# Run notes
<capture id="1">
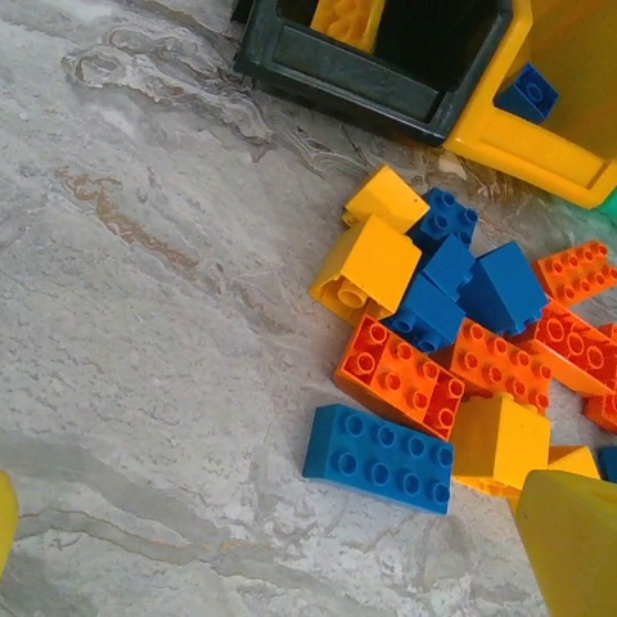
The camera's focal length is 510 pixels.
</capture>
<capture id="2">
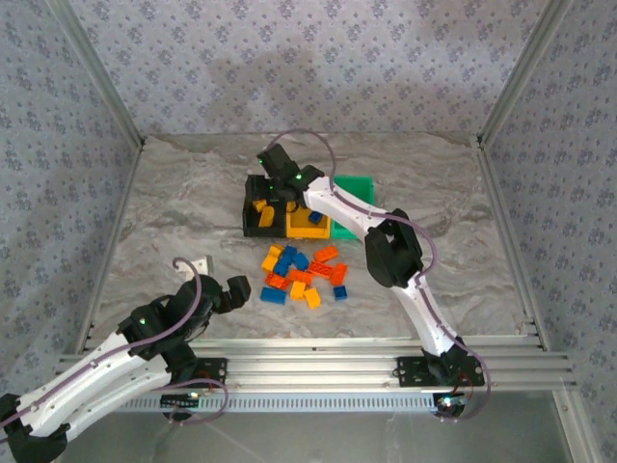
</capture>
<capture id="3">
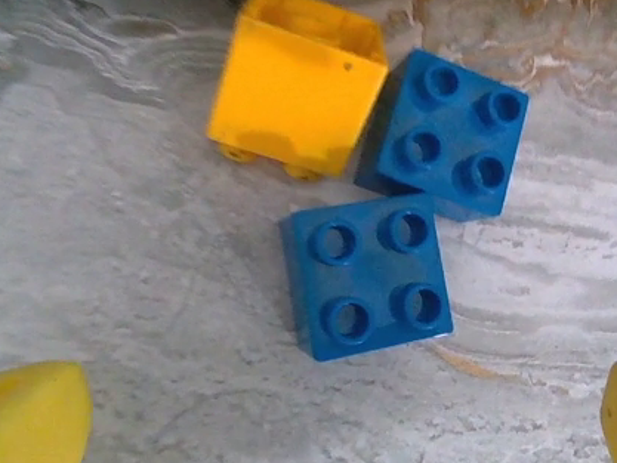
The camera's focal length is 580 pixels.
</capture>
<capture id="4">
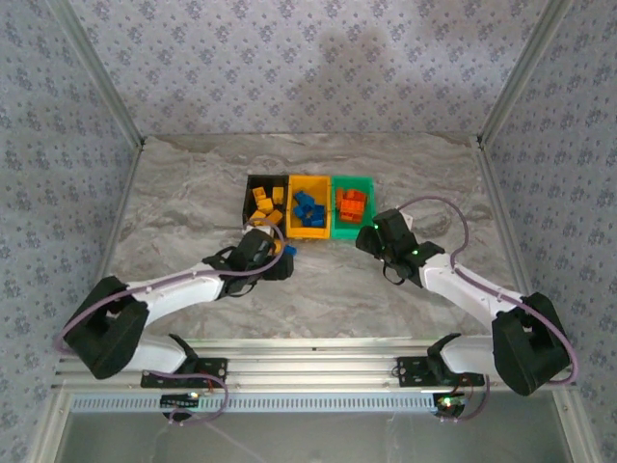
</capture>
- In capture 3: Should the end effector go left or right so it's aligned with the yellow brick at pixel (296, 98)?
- left
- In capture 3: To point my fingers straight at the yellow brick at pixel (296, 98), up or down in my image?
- up
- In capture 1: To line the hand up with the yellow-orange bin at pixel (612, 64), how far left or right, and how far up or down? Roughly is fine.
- 216 mm to the right, 75 mm up
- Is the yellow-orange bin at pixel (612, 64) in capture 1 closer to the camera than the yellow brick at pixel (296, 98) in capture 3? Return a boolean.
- false
